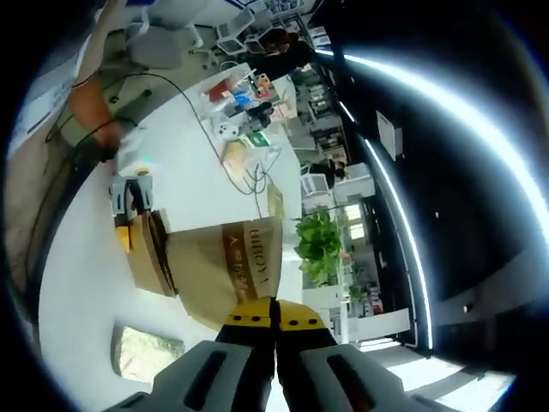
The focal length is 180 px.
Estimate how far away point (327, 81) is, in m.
4.912
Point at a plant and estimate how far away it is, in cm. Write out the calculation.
Pixel: (319, 246)
Edges: (296, 251), (339, 243)
Span in pixels = sqrt((339 - 296)^2 + (251 - 243)^2) = 44 px
True span ≈ 20.5 cm
Distance = focal length * true span / span in pixels = 180 * 20.5 / 44 = 83.9 cm
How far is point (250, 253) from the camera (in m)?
0.120
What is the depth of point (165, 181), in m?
0.386
